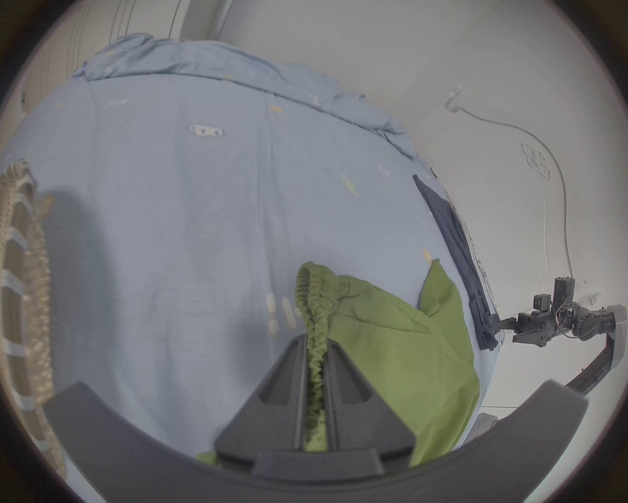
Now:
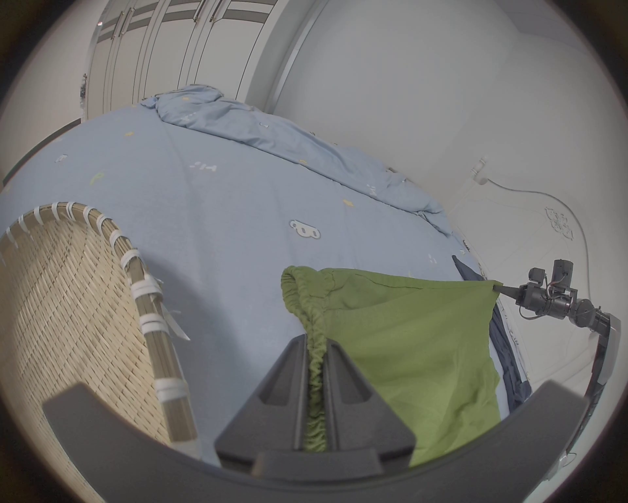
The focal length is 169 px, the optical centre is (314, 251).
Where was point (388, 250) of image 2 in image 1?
[319, 151]
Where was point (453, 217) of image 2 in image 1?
[421, 145]
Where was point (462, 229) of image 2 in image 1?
[430, 157]
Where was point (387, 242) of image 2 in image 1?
[321, 145]
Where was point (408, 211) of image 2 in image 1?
[363, 128]
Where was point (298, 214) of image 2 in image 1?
[202, 119]
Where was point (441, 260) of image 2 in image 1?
[397, 175]
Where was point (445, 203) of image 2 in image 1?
[413, 130]
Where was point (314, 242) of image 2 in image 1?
[213, 140]
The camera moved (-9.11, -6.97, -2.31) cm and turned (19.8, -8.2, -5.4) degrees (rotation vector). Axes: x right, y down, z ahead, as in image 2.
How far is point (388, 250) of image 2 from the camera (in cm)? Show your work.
Same point in image 1: (319, 151)
Lens distortion: too large to triangulate
Depth: about 34.3 cm
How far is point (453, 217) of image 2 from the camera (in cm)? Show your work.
Same point in image 1: (421, 145)
Lens distortion: too large to triangulate
Depth: about 102.3 cm
